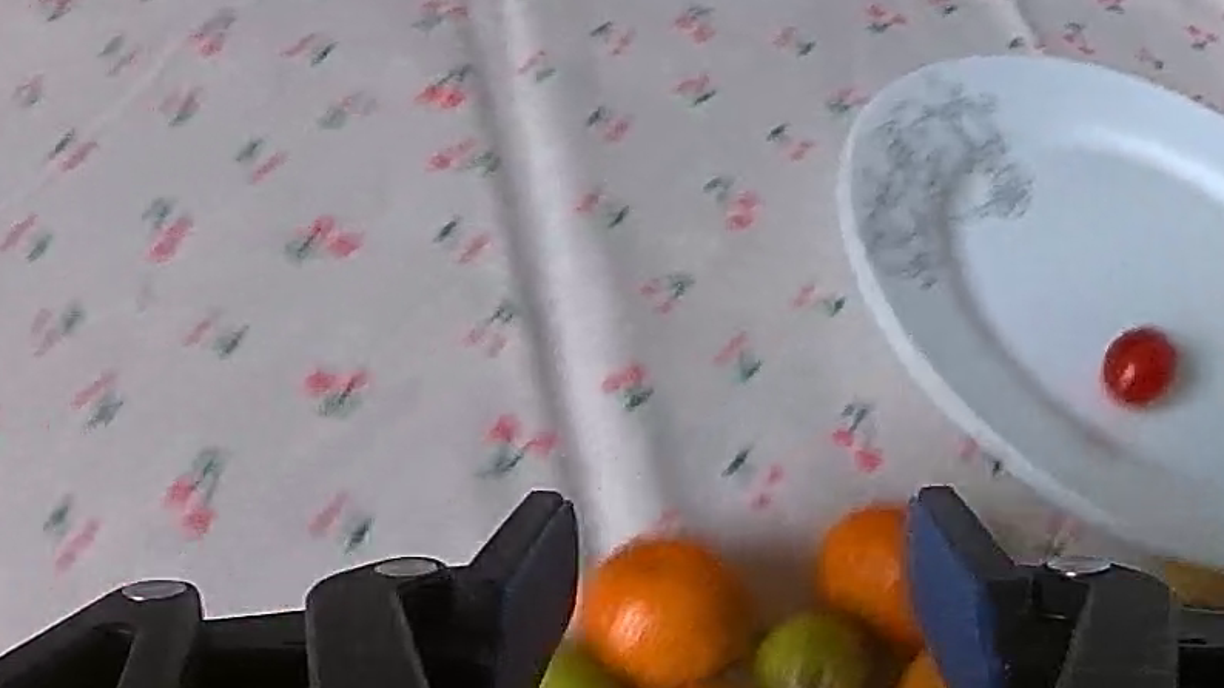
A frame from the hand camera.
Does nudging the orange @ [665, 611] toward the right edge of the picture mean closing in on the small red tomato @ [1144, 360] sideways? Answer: Yes
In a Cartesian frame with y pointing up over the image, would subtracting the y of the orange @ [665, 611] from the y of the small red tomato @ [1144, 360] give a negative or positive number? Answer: Positive
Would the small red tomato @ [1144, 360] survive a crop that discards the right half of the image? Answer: No
